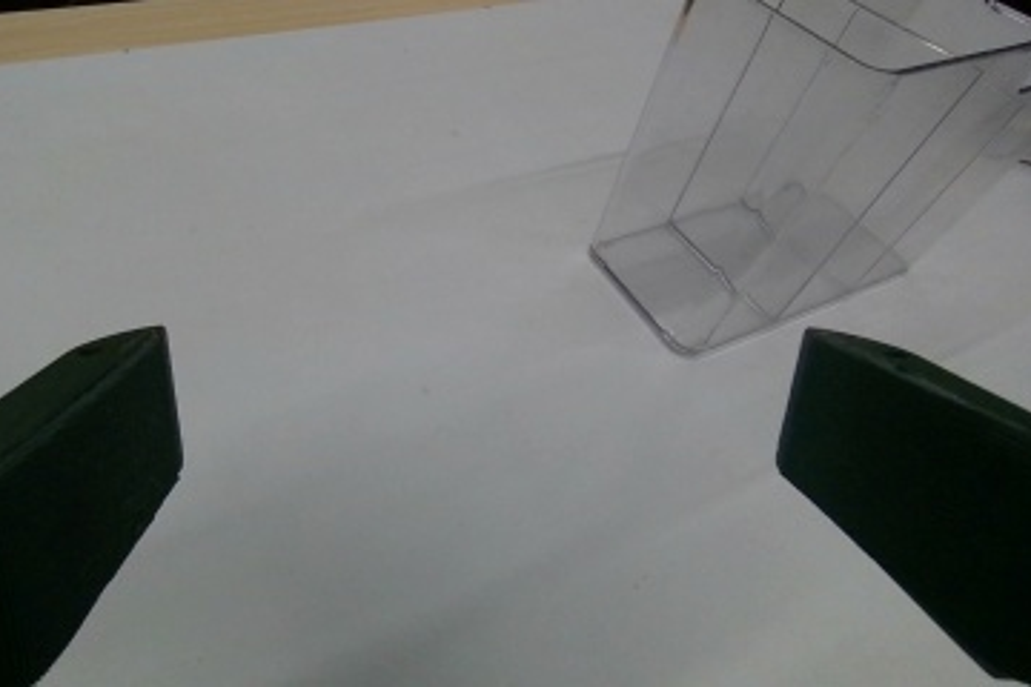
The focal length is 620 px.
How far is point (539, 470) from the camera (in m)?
0.178
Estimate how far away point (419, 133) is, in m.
0.276
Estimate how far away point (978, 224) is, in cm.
27.9
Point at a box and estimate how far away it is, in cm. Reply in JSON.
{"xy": [803, 173], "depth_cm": 15.6}
